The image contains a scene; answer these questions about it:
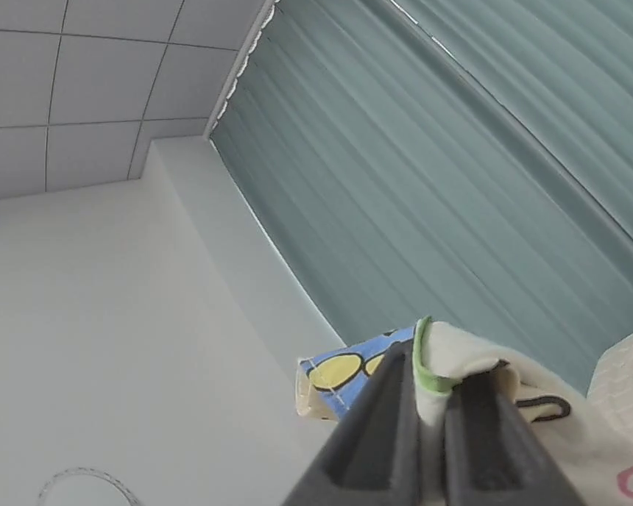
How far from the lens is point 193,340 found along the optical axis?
2.44 meters

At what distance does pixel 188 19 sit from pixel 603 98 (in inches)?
84.81

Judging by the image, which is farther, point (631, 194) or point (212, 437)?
point (212, 437)

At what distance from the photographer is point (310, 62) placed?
2.00m

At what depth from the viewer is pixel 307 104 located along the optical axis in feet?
6.88

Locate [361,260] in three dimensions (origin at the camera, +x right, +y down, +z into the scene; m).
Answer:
(0.249, 0.046, 2.154)

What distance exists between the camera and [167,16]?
1.81 m

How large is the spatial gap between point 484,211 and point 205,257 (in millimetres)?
1655

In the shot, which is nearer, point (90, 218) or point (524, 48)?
point (524, 48)

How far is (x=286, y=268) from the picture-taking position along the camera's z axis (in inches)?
101.89

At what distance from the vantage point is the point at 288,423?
231.0 cm

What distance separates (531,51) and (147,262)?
2552mm

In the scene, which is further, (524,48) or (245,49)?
(245,49)

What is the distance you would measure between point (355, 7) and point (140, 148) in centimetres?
181.4

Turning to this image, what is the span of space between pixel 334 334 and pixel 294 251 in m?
0.57

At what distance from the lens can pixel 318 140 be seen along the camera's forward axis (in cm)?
211.6

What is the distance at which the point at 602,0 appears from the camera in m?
0.91

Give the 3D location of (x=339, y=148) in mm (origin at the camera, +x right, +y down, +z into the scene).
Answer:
(116, -561, 2023)

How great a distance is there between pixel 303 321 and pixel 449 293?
37.55 inches

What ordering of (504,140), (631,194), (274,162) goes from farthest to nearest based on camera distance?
1. (274,162)
2. (504,140)
3. (631,194)

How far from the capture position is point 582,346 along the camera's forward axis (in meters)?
1.45

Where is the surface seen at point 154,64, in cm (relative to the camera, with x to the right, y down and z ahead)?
(-101.6, -103.5, 205.8)

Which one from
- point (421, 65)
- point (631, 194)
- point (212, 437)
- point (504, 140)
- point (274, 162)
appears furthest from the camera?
point (274, 162)
